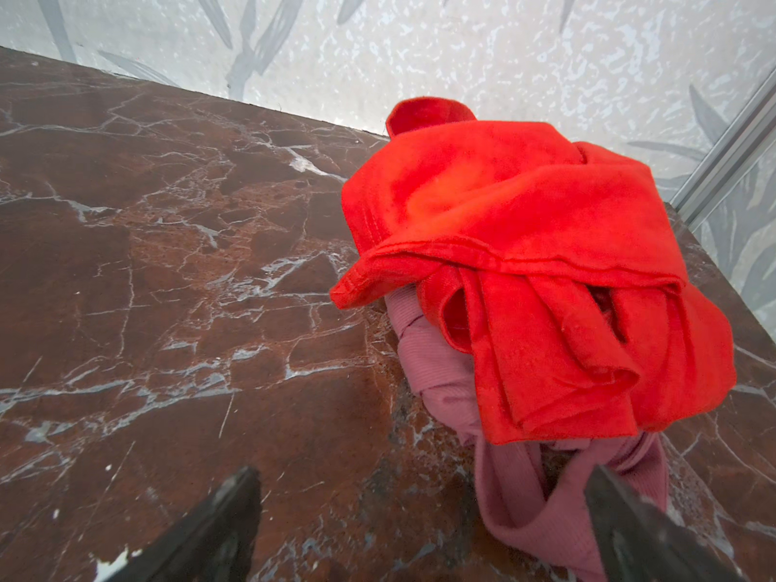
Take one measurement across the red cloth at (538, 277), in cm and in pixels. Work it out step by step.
True size: about 17.9 cm
Opposite edges: (388, 144), (693, 415)
Apparent size = sqrt((693 - 388)^2 + (415 - 144)^2) = 408 px
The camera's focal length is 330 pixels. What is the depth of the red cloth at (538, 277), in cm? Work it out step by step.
Depth = focal length * true size / apparent size = 330 * 17.9 / 408 = 14.5 cm
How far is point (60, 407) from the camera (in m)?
0.152
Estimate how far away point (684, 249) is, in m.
0.349
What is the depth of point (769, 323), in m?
0.336
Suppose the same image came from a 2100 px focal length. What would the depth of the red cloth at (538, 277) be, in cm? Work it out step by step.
Depth = focal length * true size / apparent size = 2100 * 17.9 / 408 = 92.1 cm
